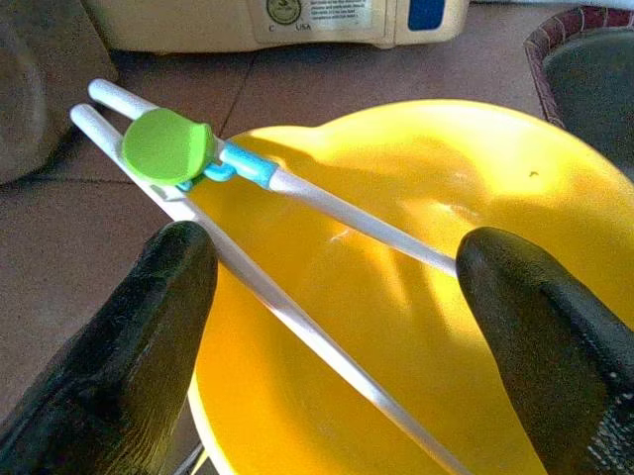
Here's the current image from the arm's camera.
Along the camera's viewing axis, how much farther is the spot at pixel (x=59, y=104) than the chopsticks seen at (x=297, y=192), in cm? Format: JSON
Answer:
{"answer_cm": 8.7}
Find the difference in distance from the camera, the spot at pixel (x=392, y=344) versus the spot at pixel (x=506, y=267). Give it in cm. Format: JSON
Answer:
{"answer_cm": 6.0}
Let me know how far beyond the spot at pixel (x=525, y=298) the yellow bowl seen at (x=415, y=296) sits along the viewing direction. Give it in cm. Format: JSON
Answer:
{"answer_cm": 7.4}
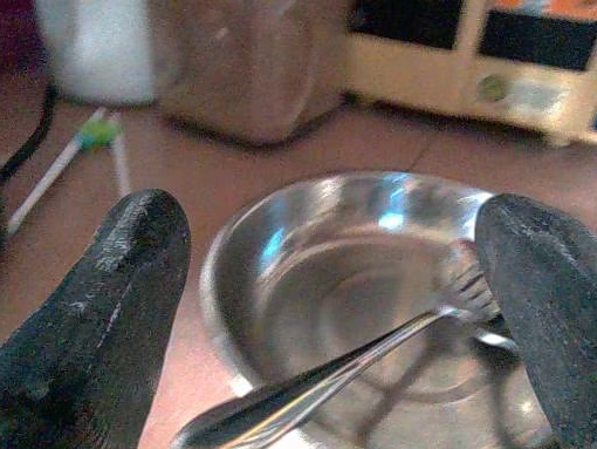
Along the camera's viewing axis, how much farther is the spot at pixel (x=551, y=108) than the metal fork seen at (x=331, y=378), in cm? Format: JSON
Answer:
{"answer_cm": 17.8}
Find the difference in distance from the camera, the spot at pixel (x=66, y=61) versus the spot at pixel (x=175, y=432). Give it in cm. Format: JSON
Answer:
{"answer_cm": 19.5}
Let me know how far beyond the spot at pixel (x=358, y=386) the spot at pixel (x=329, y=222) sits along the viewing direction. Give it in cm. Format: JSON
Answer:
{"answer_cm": 5.6}
